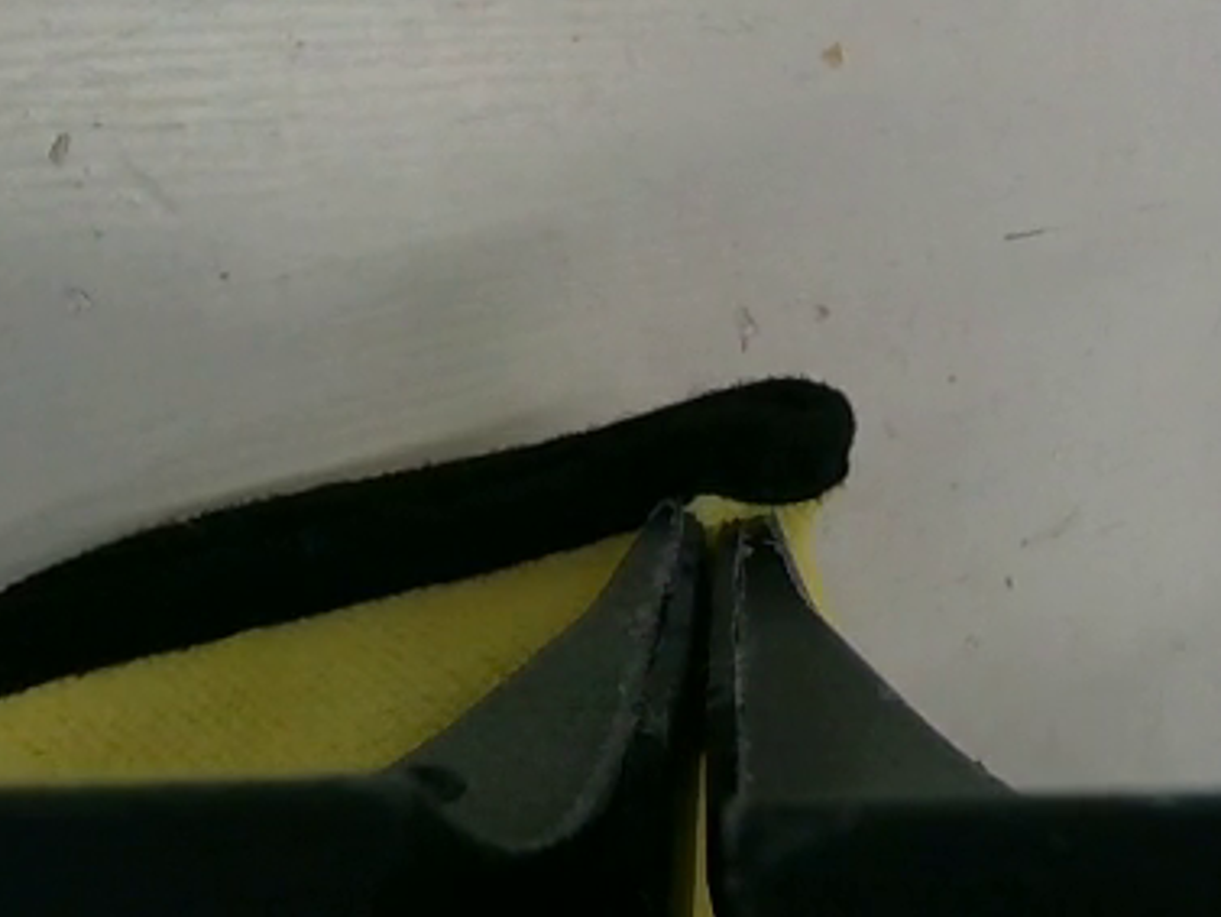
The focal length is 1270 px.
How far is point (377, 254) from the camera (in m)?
0.18
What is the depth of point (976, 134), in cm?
23.3
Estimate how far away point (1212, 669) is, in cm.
27.7
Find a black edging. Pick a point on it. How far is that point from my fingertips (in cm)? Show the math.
Where the fingertips would meet: at (722, 521), depth ~ 14.8 cm
Black edging: at (286, 558), depth ~ 16.8 cm
Ahead = object depth - fingertip depth = 16.8 - 14.8 = 2.0 cm
Right of the fingertips ~ -5.9 cm
Down from the fingertips ~ 0.9 cm
Straight-line distance = sqrt(ahead**2 + right**2 + down**2) = sqrt(2.0**2 + (-5.9)**2 + 0.9**2) = 6.3 cm
